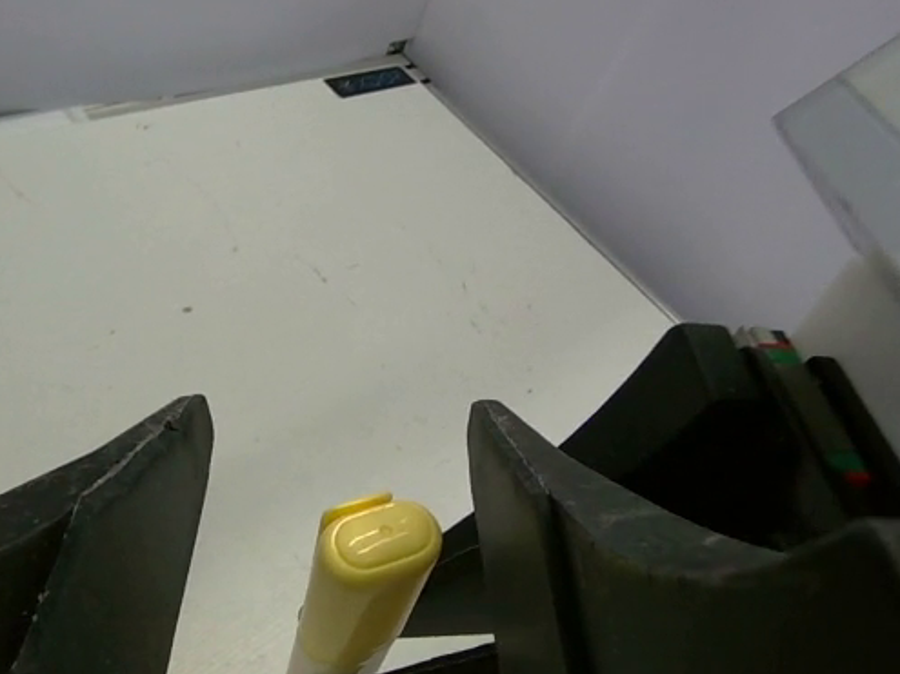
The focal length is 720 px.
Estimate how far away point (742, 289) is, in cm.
65.1
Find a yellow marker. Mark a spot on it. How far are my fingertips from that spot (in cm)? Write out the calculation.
Where the fingertips would meet: at (336, 414), depth ~ 14.9 cm
Yellow marker: at (379, 544), depth ~ 12.5 cm
Ahead = object depth - fingertip depth = 12.5 - 14.9 = -2.4 cm
Right of the fingertips ~ 0.8 cm
Down from the fingertips ~ 2.0 cm
Distance = sqrt(ahead**2 + right**2 + down**2) = sqrt((-2.4)**2 + 0.8**2 + 2.0**2) = 3.2 cm
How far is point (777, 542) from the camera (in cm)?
12.4
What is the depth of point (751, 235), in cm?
62.9
